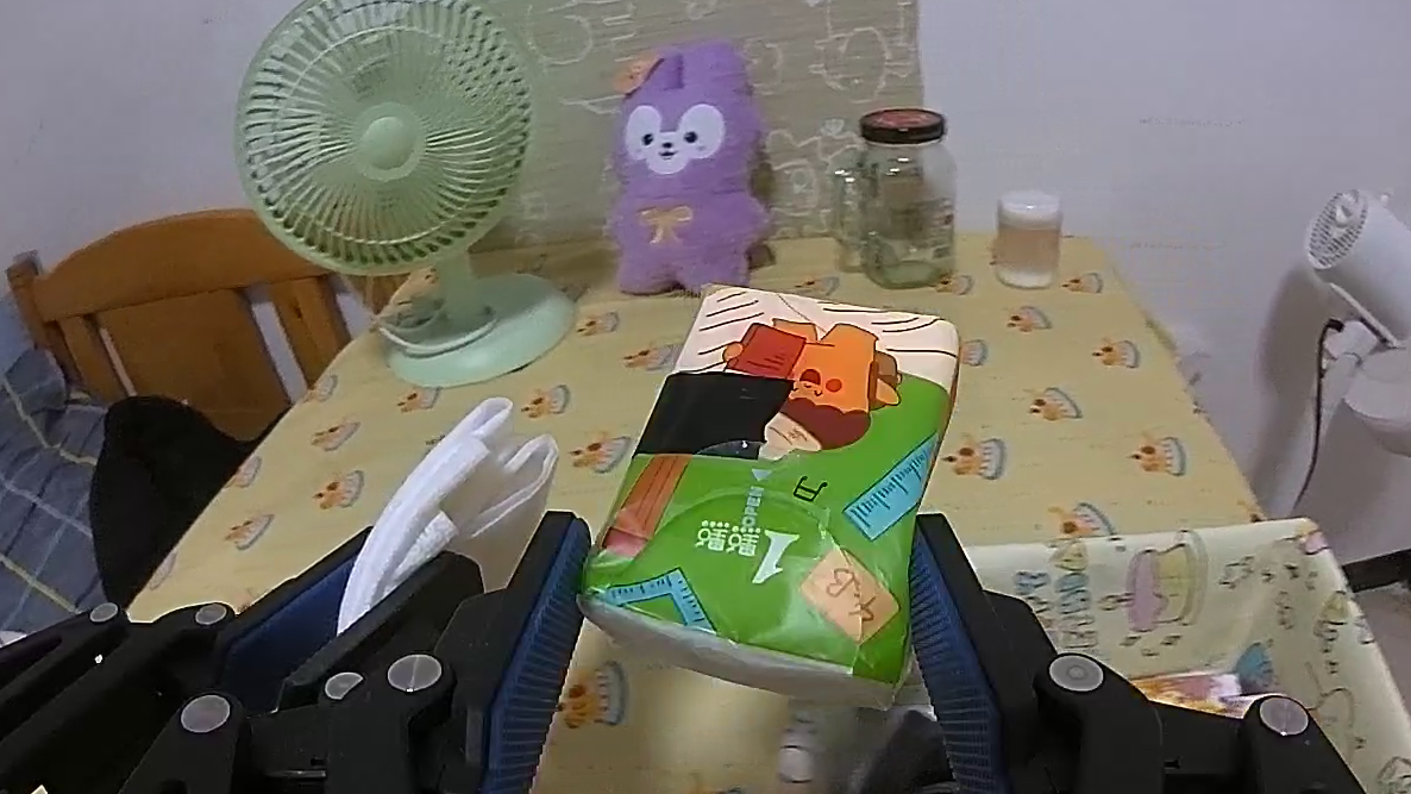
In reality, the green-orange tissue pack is 5 centimeters wide.
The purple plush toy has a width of 12 centimeters.
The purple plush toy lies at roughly 60 centimeters from the camera.
